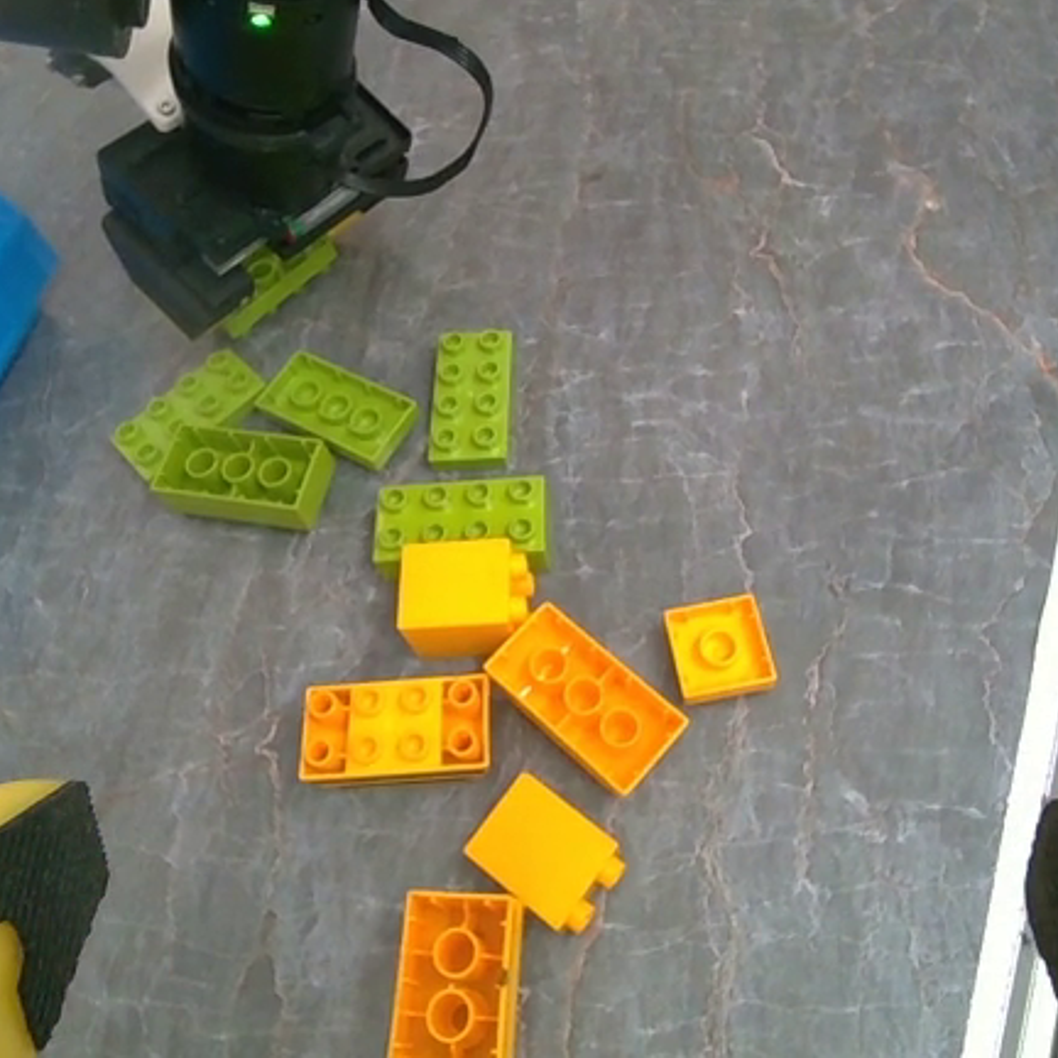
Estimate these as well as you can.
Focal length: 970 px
Which side of the green brick at (329, 402), right or left as the camera sees it, would you poke so that it slides farther from the orange lego at (574, 689)?
Options: right | left
Answer: right
If the green brick at (329, 402) is struck on the side facing toward the orange lego at (574, 689), which way does it get knocked from the camera's view, left or right?
Options: right | left
Answer: left
